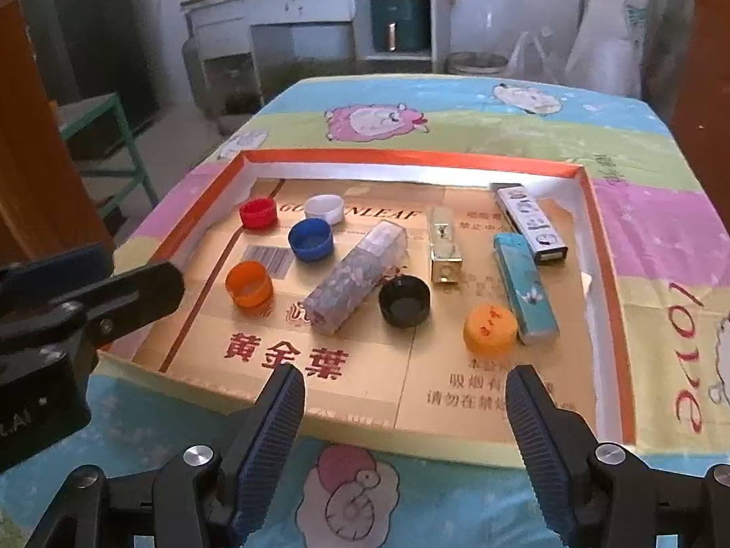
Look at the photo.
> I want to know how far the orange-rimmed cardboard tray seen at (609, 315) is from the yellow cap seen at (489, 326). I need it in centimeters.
6.9 cm
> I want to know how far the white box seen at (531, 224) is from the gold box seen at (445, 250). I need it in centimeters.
7.2 cm
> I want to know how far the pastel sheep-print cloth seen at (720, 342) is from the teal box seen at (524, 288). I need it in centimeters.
14.3 cm
